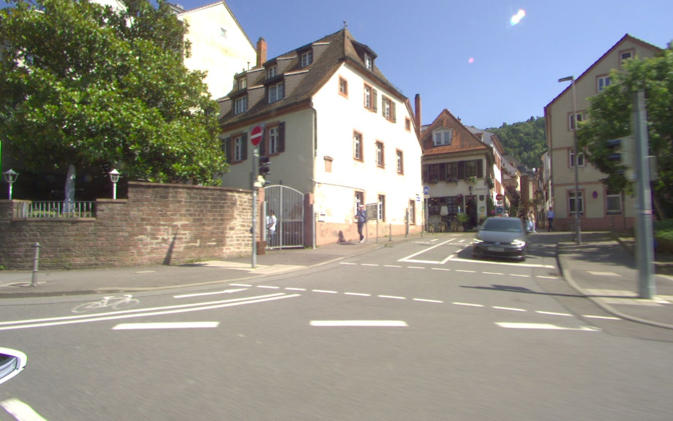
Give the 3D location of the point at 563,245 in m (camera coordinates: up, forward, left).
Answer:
(-1.52, 15.91, -10.28)

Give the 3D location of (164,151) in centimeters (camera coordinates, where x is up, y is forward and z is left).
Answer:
(205, 1298, 627)

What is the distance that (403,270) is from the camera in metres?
10.2

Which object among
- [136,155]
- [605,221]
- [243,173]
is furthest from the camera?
[605,221]

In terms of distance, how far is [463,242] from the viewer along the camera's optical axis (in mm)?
18525

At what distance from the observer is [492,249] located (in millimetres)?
12114

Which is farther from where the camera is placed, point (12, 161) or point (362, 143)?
point (362, 143)

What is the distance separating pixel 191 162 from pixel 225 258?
13.6 ft

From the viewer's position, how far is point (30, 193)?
16.9m

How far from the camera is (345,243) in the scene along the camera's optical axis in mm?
16872

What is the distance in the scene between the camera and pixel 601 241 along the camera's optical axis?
53.1 ft

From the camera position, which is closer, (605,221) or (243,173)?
(243,173)

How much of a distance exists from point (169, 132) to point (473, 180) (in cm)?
2488

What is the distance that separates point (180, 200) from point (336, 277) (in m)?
6.01

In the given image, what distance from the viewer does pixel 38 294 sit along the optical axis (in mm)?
6971

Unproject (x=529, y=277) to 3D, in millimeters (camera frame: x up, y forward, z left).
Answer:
(-1765, 9690, -5340)

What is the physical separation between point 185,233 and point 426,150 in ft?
82.6

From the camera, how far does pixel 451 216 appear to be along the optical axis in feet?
103

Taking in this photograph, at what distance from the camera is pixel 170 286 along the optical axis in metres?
7.82

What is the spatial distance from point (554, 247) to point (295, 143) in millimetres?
12928

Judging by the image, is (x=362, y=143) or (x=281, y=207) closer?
(x=281, y=207)

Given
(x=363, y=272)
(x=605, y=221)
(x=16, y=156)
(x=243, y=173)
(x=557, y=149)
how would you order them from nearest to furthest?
(x=363, y=272) → (x=16, y=156) → (x=243, y=173) → (x=605, y=221) → (x=557, y=149)

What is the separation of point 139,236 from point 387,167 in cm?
1487
